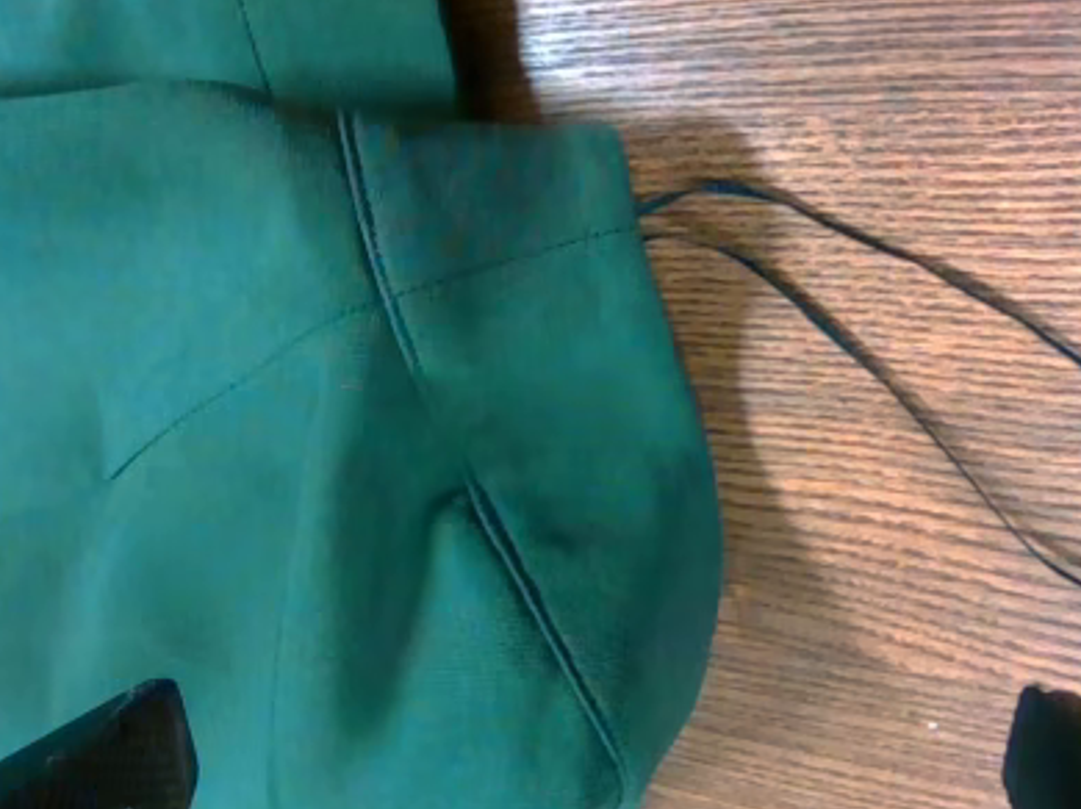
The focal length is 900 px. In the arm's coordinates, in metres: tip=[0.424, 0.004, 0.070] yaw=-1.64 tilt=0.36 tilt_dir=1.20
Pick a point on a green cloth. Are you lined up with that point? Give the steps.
Green cloth: at (84, 369)
Where the gripper would land: (772, 457)
Offset right in the image ≈ -0.157 m
Offset up in the image ≈ 0.004 m
Image right, in the arm's axes = (cos(yaw), sin(yaw)) = (cos(-1.64), sin(-1.64)) = (-0.069, -0.998)
Image up, in the arm's axes = (-sin(yaw), cos(yaw)) = (0.998, -0.069)
Move = offset right × image right + offset up × image up = -0.157 × (-0.069, -0.998) + 0.004 × (0.998, -0.069) = (0.015, 0.156) m
New position = tip + move = (0.424, 0.004) + (0.015, 0.156) = (0.439, 0.160) m
Distance to move = √(0.015² + 0.156²) = 0.157 m
Lined up (within 0.02 m)? 0.157 ≥ 0.02, so no
